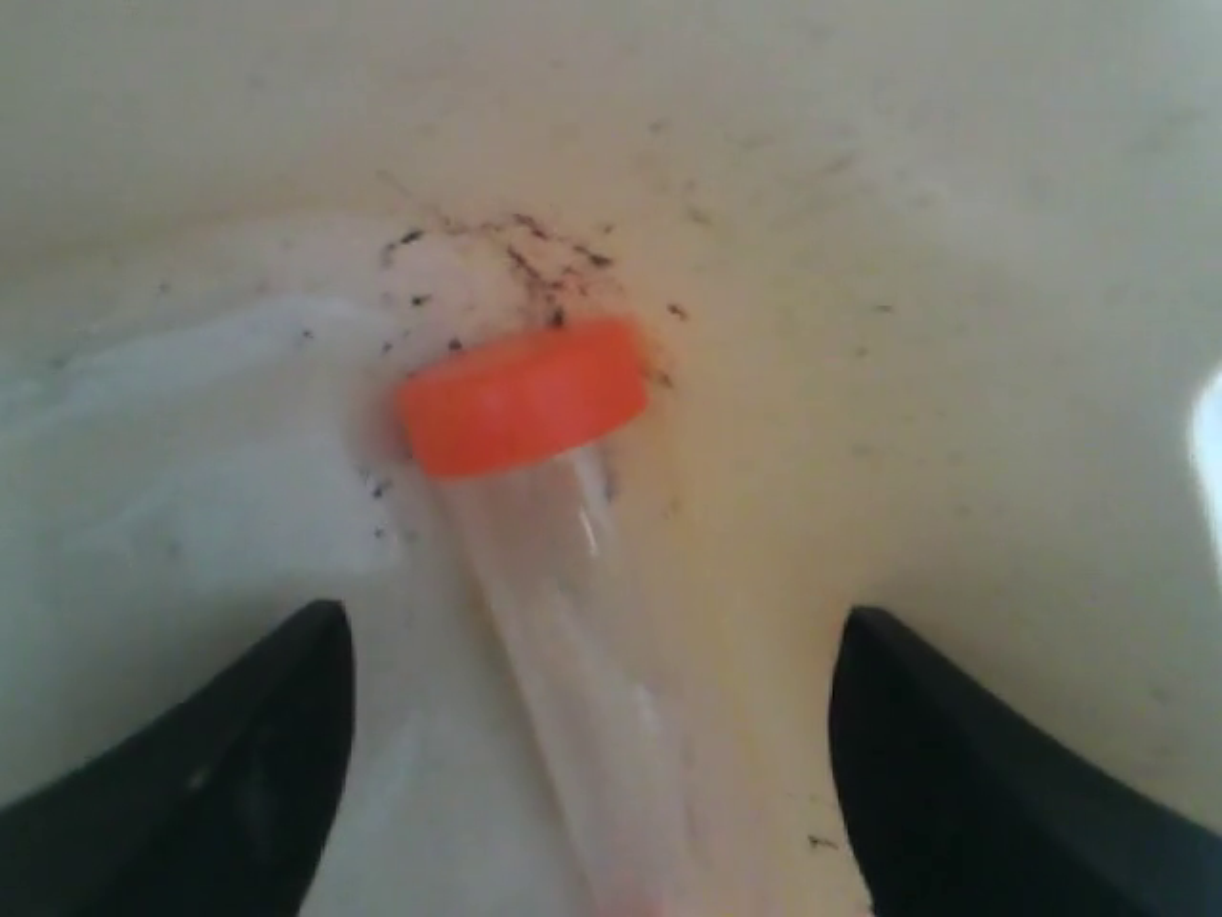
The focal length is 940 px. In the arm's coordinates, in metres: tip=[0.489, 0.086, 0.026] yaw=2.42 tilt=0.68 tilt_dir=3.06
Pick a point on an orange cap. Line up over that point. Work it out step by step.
Orange cap: at (520, 400)
Spot straight below the gripper: (509, 632)
Offset right in the picture ≈ -0.010 m
Offset up in the picture ≈ 0.034 m
Picture right, in the arm's axes = (cos(yaw), sin(yaw)) = (cos(2.42), sin(2.42)) = (-0.751, 0.661)
Picture up, in the arm's axes = (-sin(yaw), cos(yaw)) = (-0.661, -0.751)
Move = offset right × picture right + offset up × picture up = -0.010 × (-0.751, 0.661) + 0.034 × (-0.661, -0.751) = (-0.015, -0.032) m
Target = tip + move = (0.489, 0.086) + (-0.015, -0.032) = (0.474, 0.054) m
Distance to move = √((-0.015)² + (-0.032)²) = 0.035 m
Already lined up (within 0.02 m)? 0.035 ≥ 0.02, so no
